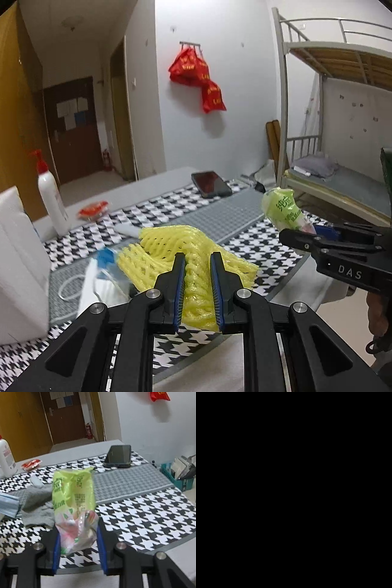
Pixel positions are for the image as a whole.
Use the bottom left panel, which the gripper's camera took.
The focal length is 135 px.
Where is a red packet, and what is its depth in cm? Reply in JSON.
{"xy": [31, 464], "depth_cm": 46.7}
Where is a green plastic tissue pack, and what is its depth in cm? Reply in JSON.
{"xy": [73, 494], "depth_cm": 10.7}
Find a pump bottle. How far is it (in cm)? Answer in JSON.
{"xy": [5, 455], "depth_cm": 43.6}
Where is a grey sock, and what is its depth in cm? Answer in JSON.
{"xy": [37, 510], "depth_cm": 26.1}
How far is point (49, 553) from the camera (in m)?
0.075
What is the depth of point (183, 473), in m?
1.164
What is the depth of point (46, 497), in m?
0.277
